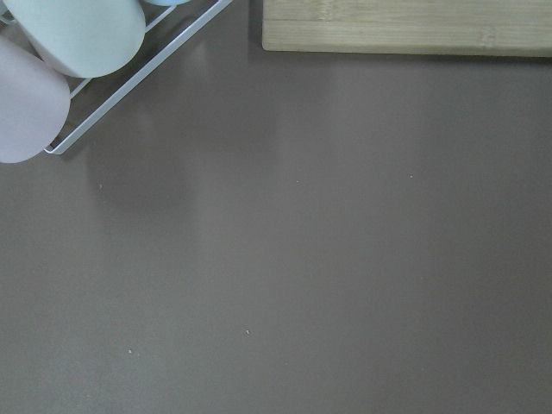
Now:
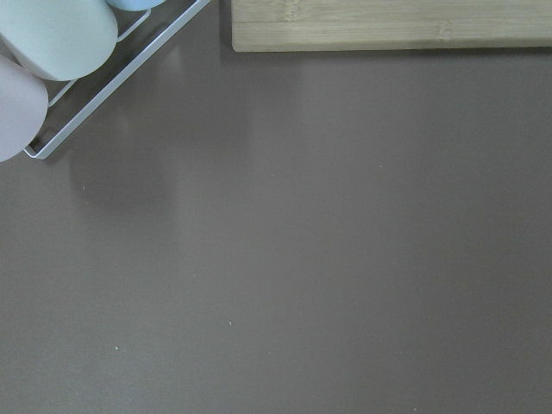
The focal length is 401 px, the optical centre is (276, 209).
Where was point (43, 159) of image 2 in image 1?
[60, 155]
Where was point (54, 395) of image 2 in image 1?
[65, 396]
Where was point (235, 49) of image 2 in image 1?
[265, 48]
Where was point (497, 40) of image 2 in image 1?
[542, 50]
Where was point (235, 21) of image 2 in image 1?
[267, 18]
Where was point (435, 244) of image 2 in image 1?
[464, 260]
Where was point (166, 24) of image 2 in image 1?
[193, 17]
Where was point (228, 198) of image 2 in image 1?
[251, 204]
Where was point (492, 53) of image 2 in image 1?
[536, 62]
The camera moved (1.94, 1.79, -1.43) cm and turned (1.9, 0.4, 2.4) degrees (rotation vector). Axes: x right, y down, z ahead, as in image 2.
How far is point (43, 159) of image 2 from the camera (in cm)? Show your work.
In image 1: (60, 155)
Lens distortion: small
With the camera's turn undone = (60, 155) rotated by (-1.9, -0.4, -2.4) degrees = (55, 177)
Parallax in y = 177 − 159 = 18 px
Pixels from centre = 177 − 209 = -32 px
Depth = (focal length × move down − pixels from centre × move ahead) / parallax = (401 × 1.79 − (-32) × (-1.43)) / 18 = (717.79 − 45.76) / 18 = 672.03 / 18 = 37.3 cm
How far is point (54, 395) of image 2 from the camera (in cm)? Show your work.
In image 1: (65, 396)
Lens distortion: small
With the camera's turn undone = (65, 396) rotated by (-1.9, -0.4, -2.4) degrees = (66, 422)
Parallax in y = 422 − 395 = 27 px
Pixels from centre = 422 − 209 = 213 px
Depth = (focal length × move down − pixels from centre × move ahead) / parallax = (401 × 1.79 − 213 × (-1.43)) / 27 = (717.79 − (-304.59)) / 27 = 1022.38 / 27 = 37.9 cm
